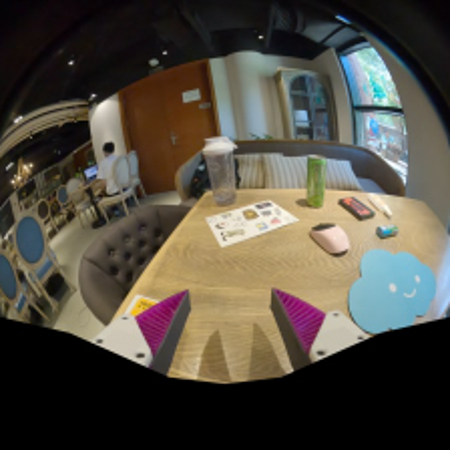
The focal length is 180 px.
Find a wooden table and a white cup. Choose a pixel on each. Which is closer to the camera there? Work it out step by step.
Wooden table: at (242, 282), depth ≈ 29.3 cm
White cup: at (219, 169), depth ≈ 50.4 cm
Depths: 29.3 < 50.4
Closer to the camera: wooden table
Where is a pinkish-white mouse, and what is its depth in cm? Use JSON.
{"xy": [332, 240], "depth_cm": 31.3}
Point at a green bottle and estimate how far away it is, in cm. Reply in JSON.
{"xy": [316, 179], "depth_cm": 43.8}
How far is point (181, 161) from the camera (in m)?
3.05
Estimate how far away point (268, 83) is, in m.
2.11
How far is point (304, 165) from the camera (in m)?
1.21
